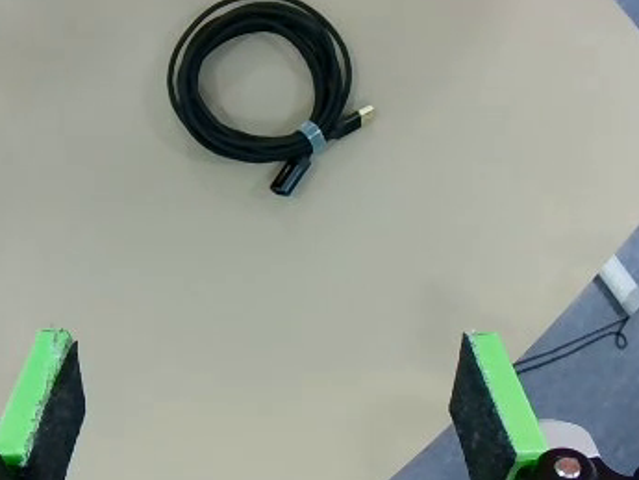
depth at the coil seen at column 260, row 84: 0.47 m
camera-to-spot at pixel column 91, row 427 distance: 0.44 m
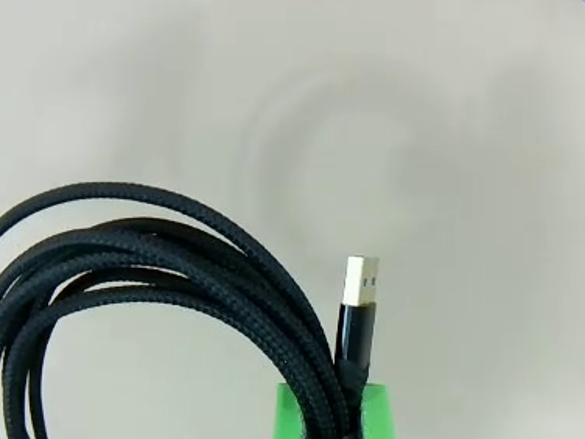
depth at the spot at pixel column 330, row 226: 0.34 m
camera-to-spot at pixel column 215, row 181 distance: 0.34 m
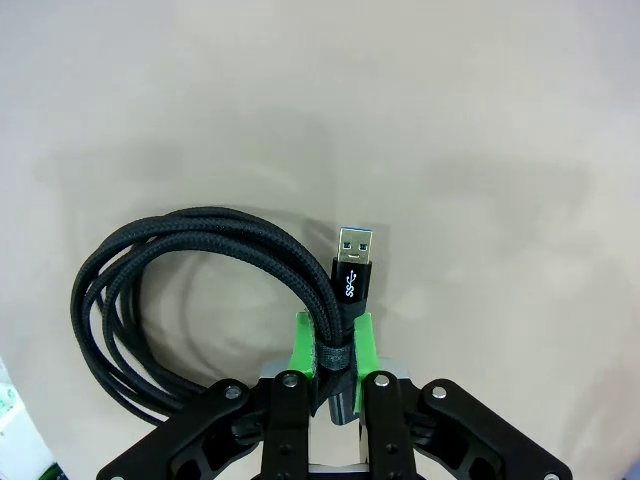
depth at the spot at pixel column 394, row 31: 0.13 m
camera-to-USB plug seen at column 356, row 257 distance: 0.13 m
